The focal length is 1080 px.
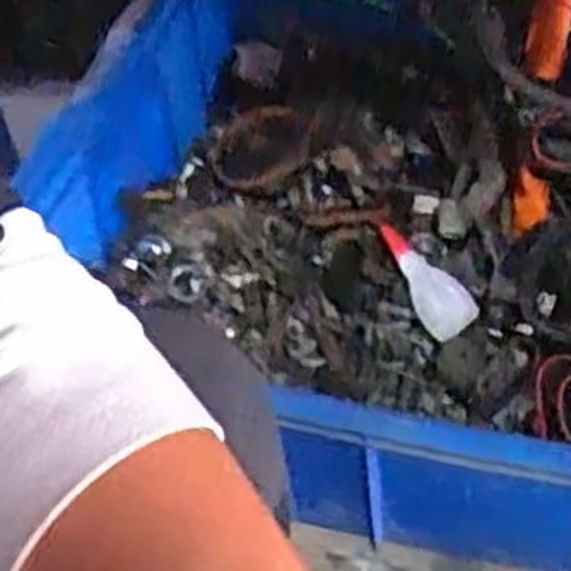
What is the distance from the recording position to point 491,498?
588mm

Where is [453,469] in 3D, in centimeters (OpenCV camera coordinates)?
(8.8, 9.6, 56.1)

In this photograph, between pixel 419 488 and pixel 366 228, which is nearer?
pixel 419 488

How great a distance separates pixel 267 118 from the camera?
34.32 inches

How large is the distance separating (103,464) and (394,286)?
0.469 metres

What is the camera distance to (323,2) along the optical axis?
0.781 meters

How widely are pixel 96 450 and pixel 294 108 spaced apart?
0.594m

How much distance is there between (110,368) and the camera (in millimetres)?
316

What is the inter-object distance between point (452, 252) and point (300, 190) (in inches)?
5.18

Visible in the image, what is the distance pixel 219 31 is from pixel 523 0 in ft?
0.796

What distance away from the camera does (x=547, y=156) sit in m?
0.707

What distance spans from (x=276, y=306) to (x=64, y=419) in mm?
457

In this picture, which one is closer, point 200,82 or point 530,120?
point 530,120

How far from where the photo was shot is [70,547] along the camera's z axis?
298 mm

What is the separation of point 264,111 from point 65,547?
60.8 cm

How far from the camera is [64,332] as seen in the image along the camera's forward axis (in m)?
0.321

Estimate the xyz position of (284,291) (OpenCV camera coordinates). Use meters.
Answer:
(0.000, 0.004, 0.754)

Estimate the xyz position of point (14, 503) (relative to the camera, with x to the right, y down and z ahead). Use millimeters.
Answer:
(-72, 58, 303)

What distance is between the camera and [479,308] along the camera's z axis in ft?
2.356

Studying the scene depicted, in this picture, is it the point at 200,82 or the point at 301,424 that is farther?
the point at 200,82

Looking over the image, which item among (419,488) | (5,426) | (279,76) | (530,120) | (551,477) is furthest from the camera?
(279,76)

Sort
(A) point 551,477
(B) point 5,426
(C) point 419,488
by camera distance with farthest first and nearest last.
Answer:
(C) point 419,488 > (A) point 551,477 > (B) point 5,426

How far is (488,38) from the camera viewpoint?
0.798 metres
